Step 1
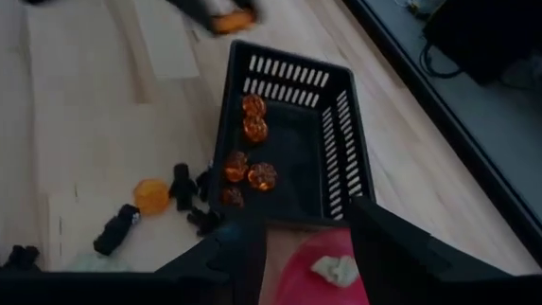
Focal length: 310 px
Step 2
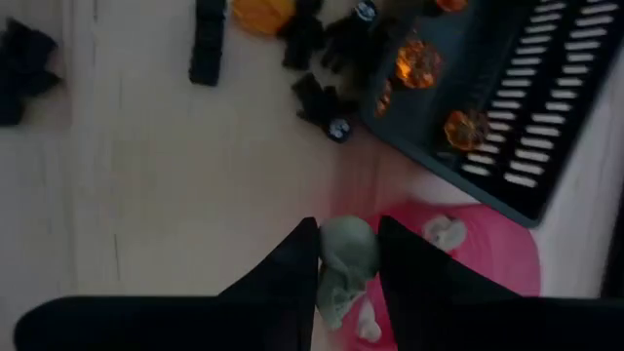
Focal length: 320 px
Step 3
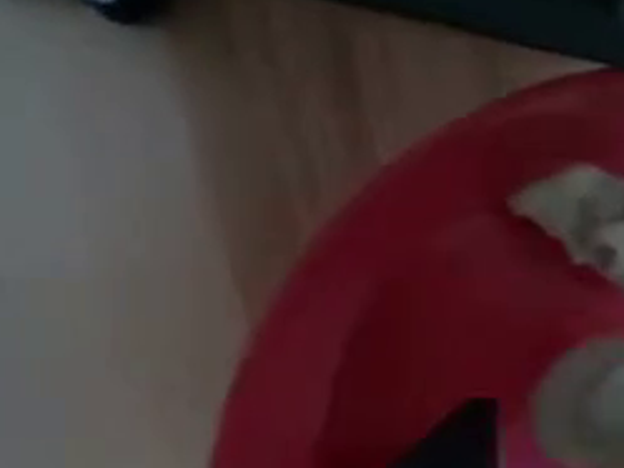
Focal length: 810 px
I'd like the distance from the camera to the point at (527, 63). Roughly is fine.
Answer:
0.14m.
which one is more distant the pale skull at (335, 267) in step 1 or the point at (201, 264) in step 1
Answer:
The pale skull at (335, 267) in step 1.
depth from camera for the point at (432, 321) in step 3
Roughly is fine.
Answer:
0.13m.
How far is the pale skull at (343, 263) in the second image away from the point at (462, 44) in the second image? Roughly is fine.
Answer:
0.15m.
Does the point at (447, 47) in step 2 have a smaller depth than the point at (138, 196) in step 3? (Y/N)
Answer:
N.
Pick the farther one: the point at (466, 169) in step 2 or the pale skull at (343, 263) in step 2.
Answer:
The point at (466, 169) in step 2.
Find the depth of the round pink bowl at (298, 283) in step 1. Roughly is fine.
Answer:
0.21m.
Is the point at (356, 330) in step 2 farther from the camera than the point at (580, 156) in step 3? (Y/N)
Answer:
Y.
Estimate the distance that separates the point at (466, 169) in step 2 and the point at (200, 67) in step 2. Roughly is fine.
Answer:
0.15m.
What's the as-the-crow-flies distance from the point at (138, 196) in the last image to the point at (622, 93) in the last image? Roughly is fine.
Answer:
0.08m.
